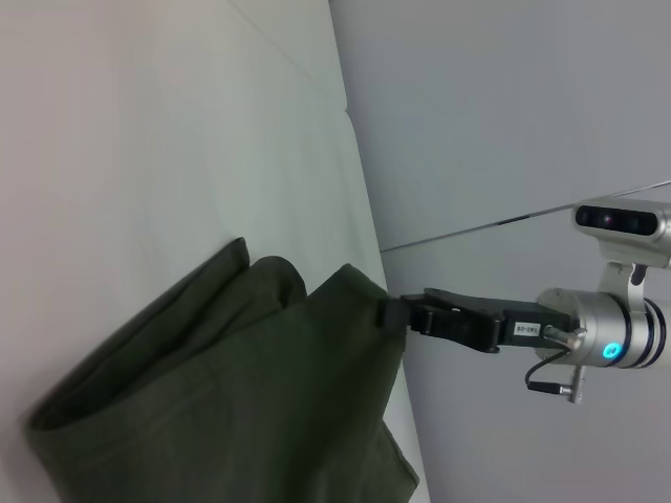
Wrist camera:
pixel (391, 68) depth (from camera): 92.2 cm
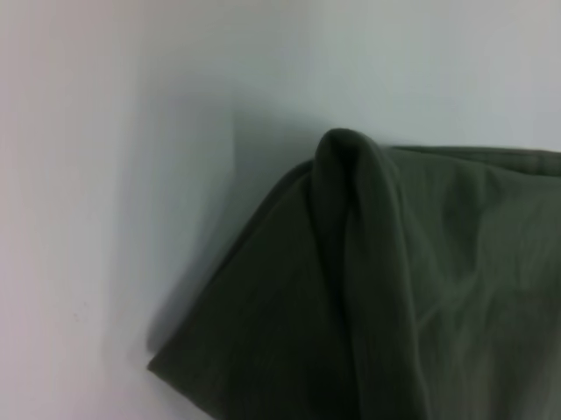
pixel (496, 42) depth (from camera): 35.0 cm
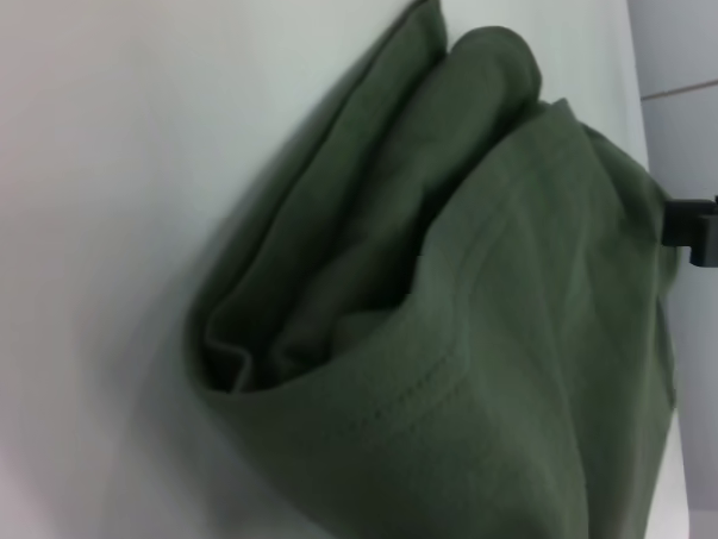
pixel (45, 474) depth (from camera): 13.3 cm
